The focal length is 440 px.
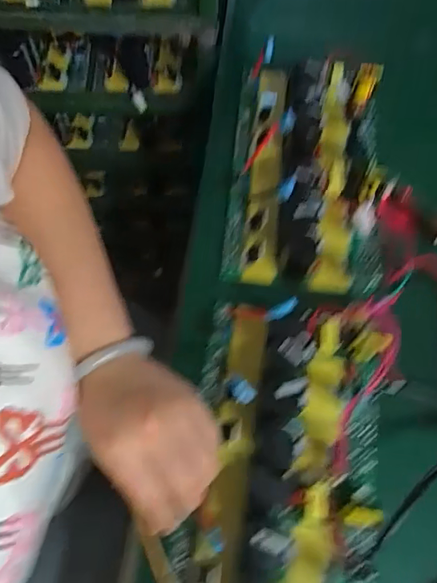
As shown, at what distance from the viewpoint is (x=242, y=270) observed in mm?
389

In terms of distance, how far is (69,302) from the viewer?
0.32m

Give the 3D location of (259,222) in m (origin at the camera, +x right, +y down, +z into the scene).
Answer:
(0.036, -0.060, 0.387)

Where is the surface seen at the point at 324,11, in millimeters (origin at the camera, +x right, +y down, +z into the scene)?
(127, -334, 529)

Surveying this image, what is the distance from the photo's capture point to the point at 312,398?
0.35 metres

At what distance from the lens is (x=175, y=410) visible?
0.937 feet

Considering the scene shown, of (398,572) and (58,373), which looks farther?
(398,572)

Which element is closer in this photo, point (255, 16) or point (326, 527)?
point (326, 527)

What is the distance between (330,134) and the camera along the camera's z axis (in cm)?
45.1

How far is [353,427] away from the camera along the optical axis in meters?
0.34

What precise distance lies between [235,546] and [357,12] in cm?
57.6

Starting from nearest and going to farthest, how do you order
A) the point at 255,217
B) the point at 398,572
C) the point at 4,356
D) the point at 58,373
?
the point at 4,356 < the point at 58,373 < the point at 398,572 < the point at 255,217

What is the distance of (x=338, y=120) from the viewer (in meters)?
0.45

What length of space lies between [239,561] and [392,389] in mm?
167

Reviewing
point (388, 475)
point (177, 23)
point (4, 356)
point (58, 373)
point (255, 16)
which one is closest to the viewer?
point (4, 356)

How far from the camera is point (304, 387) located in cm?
30.5

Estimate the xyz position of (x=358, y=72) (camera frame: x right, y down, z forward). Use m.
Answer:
(0.139, -0.218, 0.442)

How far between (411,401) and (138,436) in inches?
8.71

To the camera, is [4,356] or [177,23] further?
[177,23]

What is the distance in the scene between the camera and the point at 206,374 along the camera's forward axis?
0.36 metres

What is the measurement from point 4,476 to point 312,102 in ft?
1.24

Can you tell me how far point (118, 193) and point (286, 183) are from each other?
1.657 ft
